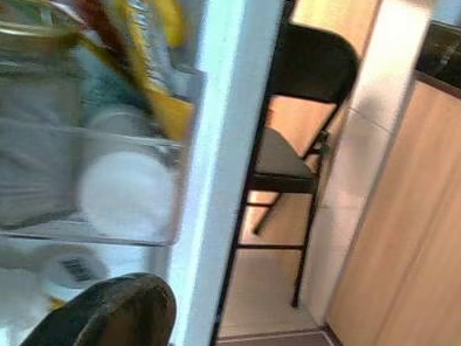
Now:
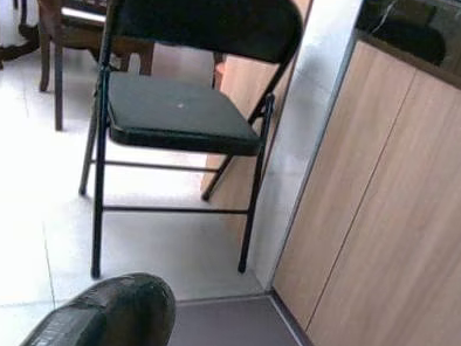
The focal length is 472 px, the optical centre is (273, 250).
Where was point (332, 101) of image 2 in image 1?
[390, 139]
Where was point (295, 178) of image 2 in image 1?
[350, 214]
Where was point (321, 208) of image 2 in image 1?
[378, 245]
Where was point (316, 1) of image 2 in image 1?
[372, 43]
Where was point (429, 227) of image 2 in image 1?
out of view
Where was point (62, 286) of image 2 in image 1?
hidden
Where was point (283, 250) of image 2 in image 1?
[338, 286]
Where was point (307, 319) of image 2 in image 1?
out of view
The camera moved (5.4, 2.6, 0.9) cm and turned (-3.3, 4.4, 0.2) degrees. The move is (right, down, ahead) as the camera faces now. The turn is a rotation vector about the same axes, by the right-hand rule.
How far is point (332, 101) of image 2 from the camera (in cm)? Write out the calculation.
In image 1: (390, 139)
Lens distortion: small
Without the rotation = (390, 139) rotated by (3.3, -4.4, -0.2) degrees = (353, 112)
Shift in x = 353 - 332 = 21 px
Pixels from centre = 353 - 273 = 80 px
Depth = (focal length × move right - pixels from centre × move ahead) / shift = (472 × 5.4 - 80 × 0.9) / 21 = (2548.8 - 72) / 21 = 2476.8 / 21 = 117.9 cm
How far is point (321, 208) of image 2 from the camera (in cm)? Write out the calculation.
In image 1: (378, 245)
Lens distortion: small
Without the rotation = (378, 245) rotated by (3.3, -4.4, -0.2) degrees = (341, 218)
Shift in x = 341 - 321 = 20 px
Pixels from centre = 341 - 273 = 68 px
Depth = (focal length × move right - pixels from centre × move ahead) / shift = (472 × 5.4 - 68 × 0.9) / 20 = (2548.8 - 61.2) / 20 = 2487.6 / 20 = 124.4 cm
